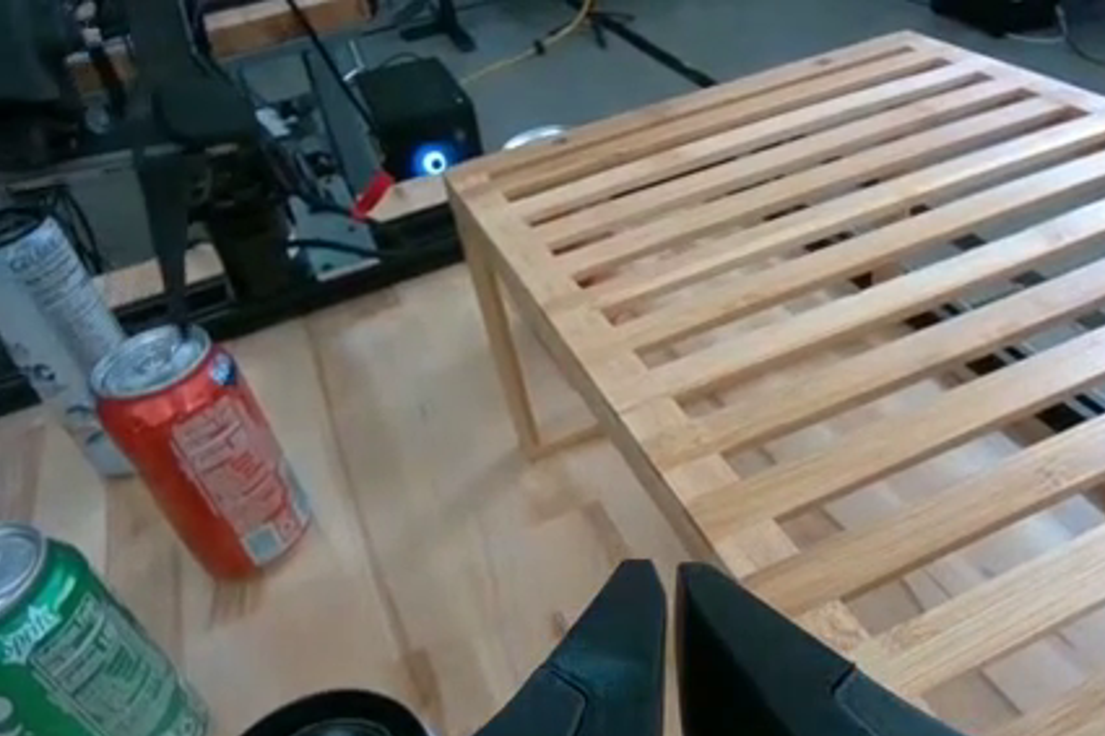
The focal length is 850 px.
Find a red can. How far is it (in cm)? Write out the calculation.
Pixel: (183, 420)
Edge pixels: (130, 338), (282, 555)
Size in the image = sqrt((282 - 130)^2 + (555 - 338)^2) = 265 px
Physical size: about 13.0 cm
Depth = focal length * physical size / size in the image = 850 * 13.0 / 265 = 41.7 cm
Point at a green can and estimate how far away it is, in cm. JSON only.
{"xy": [27, 648], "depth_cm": 28.7}
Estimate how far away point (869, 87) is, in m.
0.380
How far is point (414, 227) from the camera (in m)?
0.691
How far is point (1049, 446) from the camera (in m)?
0.205
